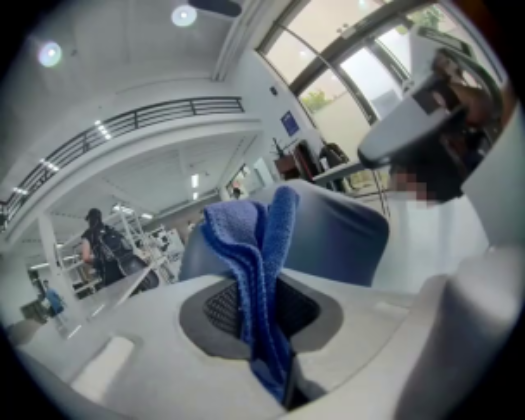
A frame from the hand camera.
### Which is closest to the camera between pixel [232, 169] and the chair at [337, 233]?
the chair at [337, 233]

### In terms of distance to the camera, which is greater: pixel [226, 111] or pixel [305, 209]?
pixel [226, 111]

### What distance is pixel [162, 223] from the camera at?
528cm

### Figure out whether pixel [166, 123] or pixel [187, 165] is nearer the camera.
pixel [166, 123]

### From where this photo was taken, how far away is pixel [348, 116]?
162cm

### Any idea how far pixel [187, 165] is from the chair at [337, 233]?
419cm

